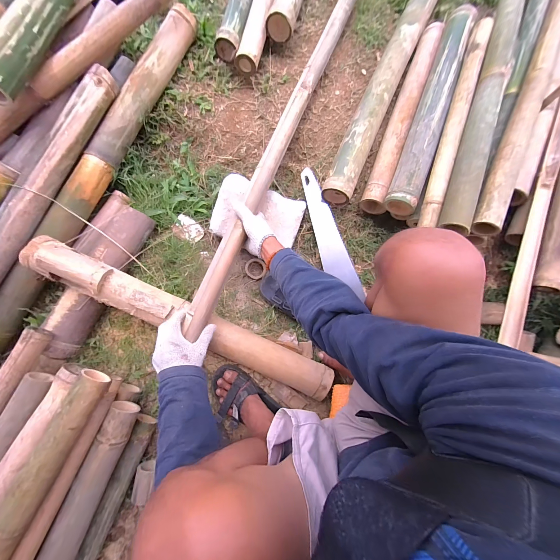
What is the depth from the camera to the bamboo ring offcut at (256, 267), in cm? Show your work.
Edge pixels: (255, 257), (255, 280)
Physical size across the view ≈ 7.2 cm
Apparent size = 280 − 257 = 23 px
Focal length ≈ 250 px
Depth = focal length × physical size / apparent size = 250 × 7.2 / 23 = 78.3 cm
